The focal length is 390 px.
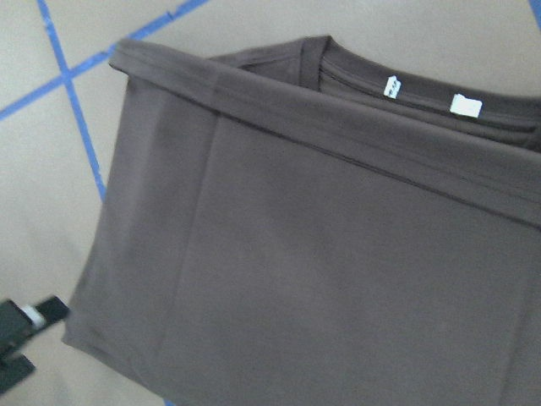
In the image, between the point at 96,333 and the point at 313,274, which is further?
the point at 96,333

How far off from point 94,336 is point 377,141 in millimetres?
327

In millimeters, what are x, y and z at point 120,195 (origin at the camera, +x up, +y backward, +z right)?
(6, -376, -145)

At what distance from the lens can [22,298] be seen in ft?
1.367

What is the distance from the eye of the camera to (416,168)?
299 mm

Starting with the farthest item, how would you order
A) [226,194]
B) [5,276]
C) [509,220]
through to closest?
[5,276] → [226,194] → [509,220]

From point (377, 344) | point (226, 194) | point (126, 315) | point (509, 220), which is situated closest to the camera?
point (509, 220)

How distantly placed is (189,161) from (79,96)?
0.452 ft

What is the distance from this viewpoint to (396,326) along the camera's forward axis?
0.308 meters

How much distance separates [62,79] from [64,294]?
0.218 m

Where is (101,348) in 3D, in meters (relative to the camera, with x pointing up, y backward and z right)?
(-0.145, -0.387, -0.169)

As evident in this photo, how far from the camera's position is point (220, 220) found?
0.347 m

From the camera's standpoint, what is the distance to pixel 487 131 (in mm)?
286

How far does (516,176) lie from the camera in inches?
11.03

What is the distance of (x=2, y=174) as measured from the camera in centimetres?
41.8

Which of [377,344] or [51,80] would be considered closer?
[377,344]

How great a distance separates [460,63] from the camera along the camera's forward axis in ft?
0.944

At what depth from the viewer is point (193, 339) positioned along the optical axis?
0.358 m

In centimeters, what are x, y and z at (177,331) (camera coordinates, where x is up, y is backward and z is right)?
(-12.1, -36.3, -8.7)

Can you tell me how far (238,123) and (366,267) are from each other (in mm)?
162

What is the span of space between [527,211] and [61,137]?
0.417 metres

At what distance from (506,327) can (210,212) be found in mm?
250

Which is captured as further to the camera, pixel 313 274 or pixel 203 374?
pixel 203 374
